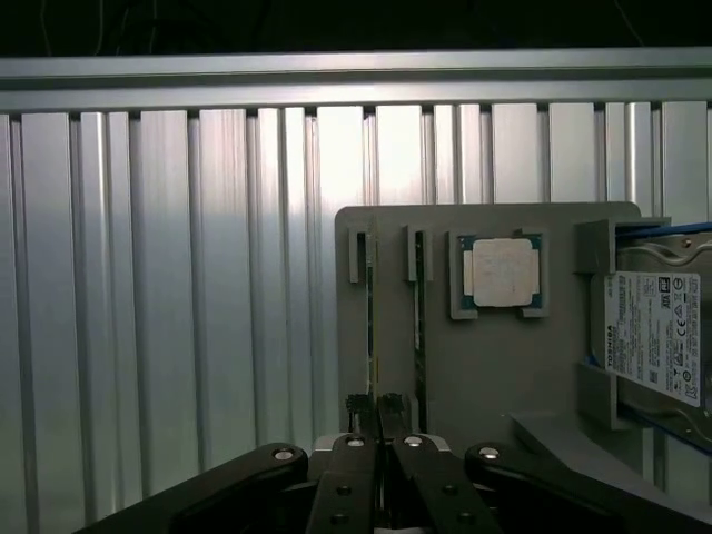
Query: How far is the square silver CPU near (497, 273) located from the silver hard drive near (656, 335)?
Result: 9.0 centimeters
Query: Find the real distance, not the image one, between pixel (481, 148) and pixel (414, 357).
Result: 14.9 centimeters
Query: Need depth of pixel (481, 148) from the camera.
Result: 30.0 centimeters
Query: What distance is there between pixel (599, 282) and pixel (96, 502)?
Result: 36.4 centimeters
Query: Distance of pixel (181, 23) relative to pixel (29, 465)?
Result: 116.2 centimeters
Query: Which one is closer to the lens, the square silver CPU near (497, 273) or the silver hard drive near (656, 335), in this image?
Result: The silver hard drive
